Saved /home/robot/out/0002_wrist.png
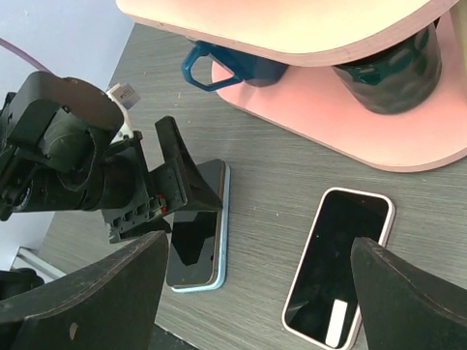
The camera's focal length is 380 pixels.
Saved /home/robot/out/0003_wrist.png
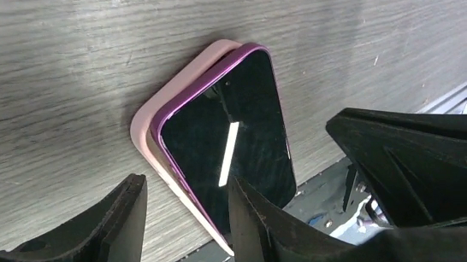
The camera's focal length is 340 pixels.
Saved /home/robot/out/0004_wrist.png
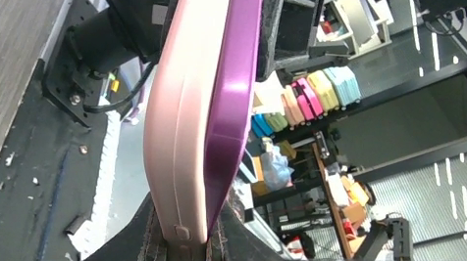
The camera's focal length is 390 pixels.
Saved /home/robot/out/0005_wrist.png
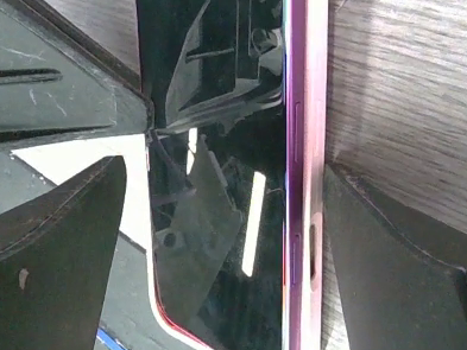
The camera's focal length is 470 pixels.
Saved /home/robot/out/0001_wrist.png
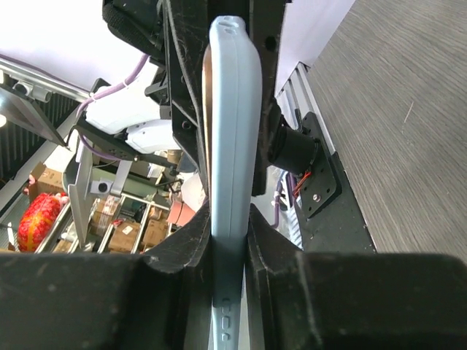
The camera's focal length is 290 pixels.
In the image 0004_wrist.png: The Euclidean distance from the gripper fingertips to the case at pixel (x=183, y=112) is 8.2 centimeters.
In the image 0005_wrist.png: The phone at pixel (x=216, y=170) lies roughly 0.3 centimeters from the fingertips.
